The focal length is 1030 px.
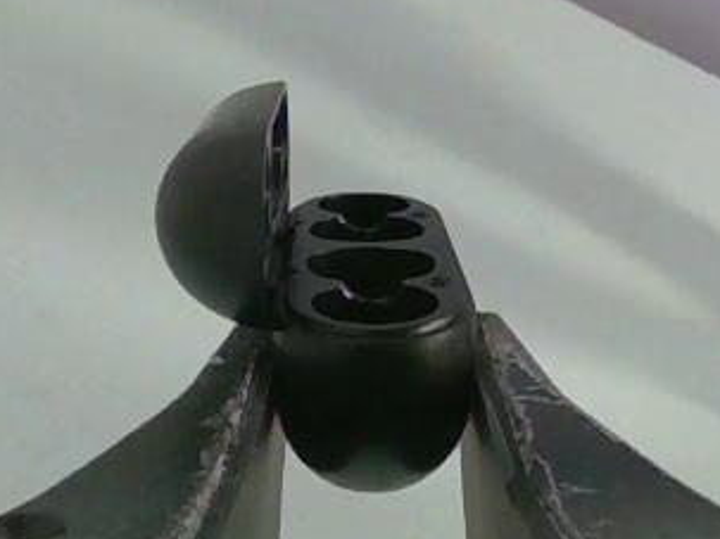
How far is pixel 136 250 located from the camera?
0.502 meters

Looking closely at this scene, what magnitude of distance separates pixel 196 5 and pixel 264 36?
0.154ft

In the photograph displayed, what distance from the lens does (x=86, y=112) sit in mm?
550

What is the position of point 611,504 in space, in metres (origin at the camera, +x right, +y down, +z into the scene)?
(0.020, 0.018, 0.080)

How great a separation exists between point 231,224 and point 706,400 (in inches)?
18.75

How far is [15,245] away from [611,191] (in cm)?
36.3

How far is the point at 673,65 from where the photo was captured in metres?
0.771

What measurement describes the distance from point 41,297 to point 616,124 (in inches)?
16.13

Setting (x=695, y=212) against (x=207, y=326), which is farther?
(x=695, y=212)

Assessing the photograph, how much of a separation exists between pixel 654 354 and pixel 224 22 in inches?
12.90

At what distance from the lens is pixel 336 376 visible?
0.377ft

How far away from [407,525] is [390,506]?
0.036ft

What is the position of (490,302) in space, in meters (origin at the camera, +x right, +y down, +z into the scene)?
(0.071, 0.017, 0.553)

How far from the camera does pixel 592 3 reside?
32.77 inches

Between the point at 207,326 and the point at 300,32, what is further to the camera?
the point at 300,32

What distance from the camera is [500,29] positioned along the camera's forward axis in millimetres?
727

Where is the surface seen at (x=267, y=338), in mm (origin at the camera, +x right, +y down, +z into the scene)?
(-12, 8, 130)

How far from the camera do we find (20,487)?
412mm

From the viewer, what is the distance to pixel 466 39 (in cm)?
70.5

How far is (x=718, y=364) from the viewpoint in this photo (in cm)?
57.7
